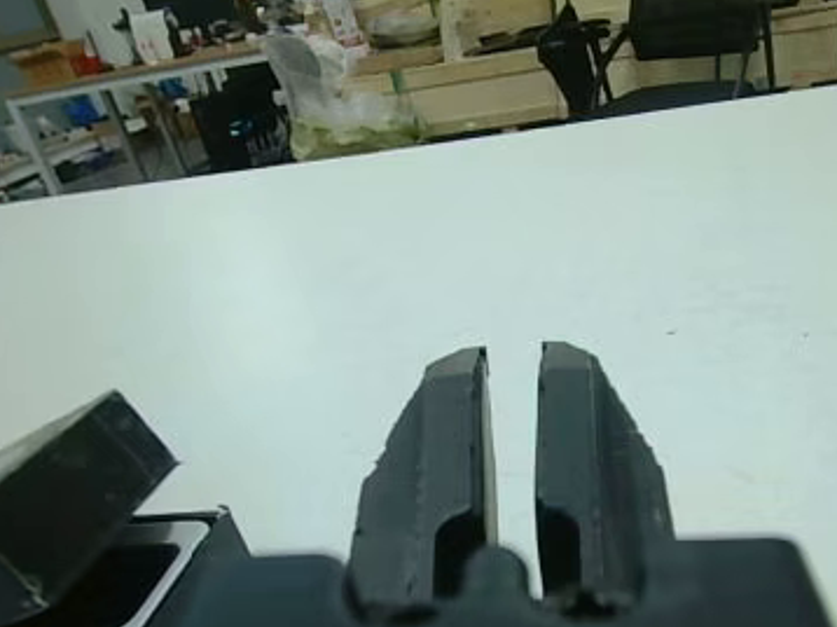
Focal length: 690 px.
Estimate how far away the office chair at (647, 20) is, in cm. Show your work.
Physical size ≈ 66.9 cm
Edge pixels: (542, 37), (771, 2)
Apparent size = √((771 - 542)² + (37 - 2)²) = 232 px
Distance from the camera = focal length × physical size / apparent size = 690 × 66.9 / 232 = 199.0 cm
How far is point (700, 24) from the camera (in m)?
2.058
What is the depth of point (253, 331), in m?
0.350
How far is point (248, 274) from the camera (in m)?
0.426
